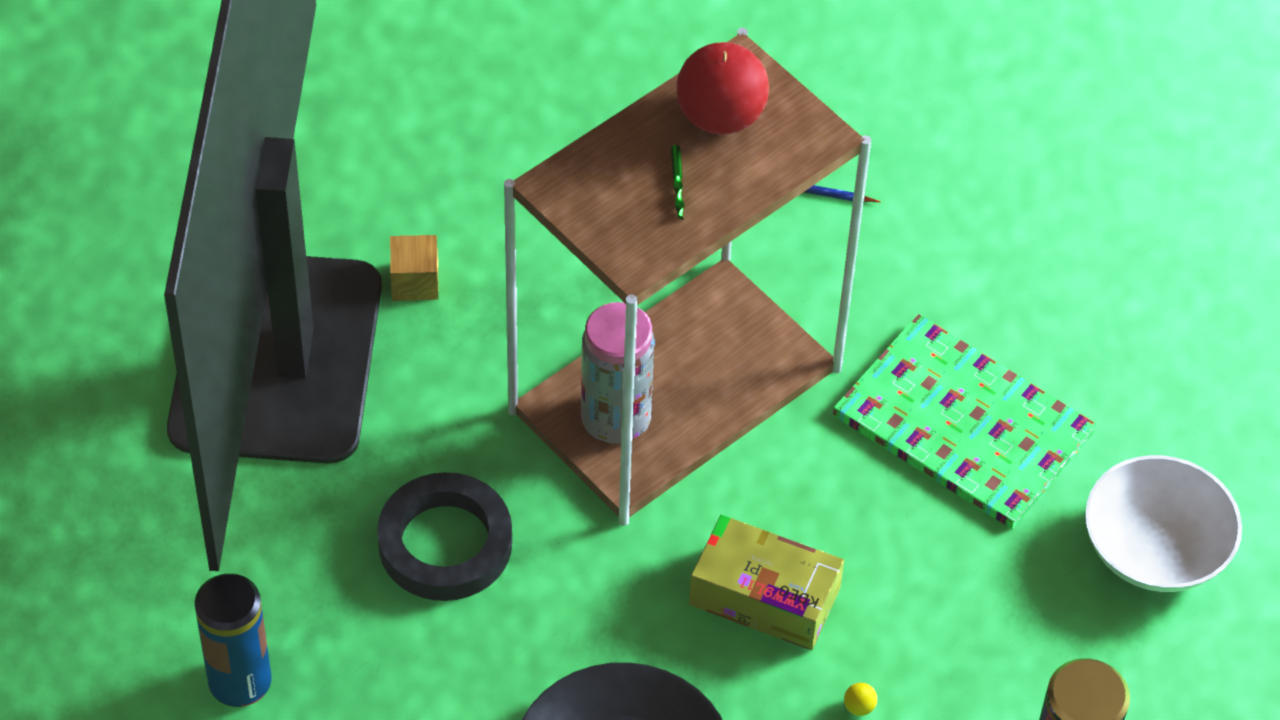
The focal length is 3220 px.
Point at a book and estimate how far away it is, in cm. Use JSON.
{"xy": [965, 420], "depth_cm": 284.7}
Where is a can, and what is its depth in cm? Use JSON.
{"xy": [233, 639], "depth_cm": 258.4}
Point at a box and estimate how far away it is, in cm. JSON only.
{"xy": [766, 582], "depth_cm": 270.3}
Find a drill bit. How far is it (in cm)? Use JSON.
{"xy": [677, 179], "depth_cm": 258.8}
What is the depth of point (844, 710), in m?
2.690
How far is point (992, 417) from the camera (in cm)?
285.0
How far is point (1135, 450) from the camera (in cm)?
284.8
